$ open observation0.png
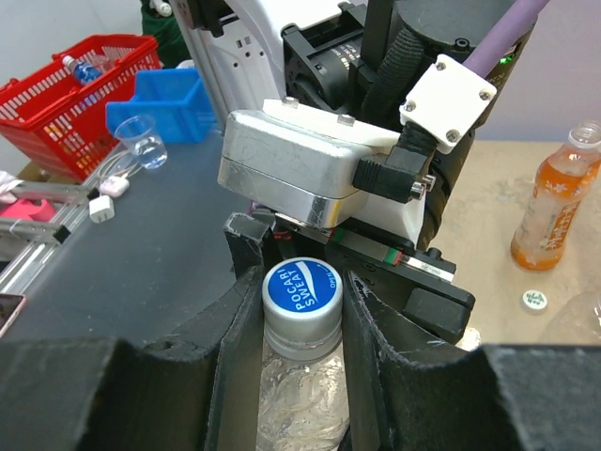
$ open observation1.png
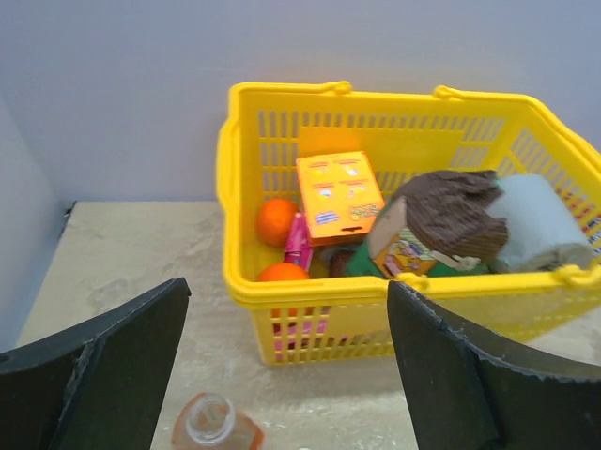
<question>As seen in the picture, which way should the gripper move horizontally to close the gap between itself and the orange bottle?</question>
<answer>Left.</answer>
